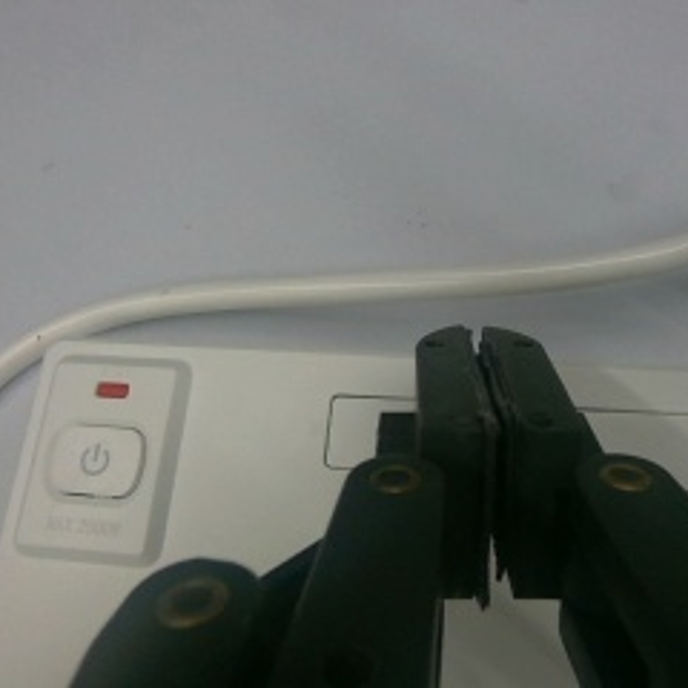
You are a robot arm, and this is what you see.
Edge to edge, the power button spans 0.012 meters.
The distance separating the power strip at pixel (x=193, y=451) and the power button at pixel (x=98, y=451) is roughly 0.018 meters.
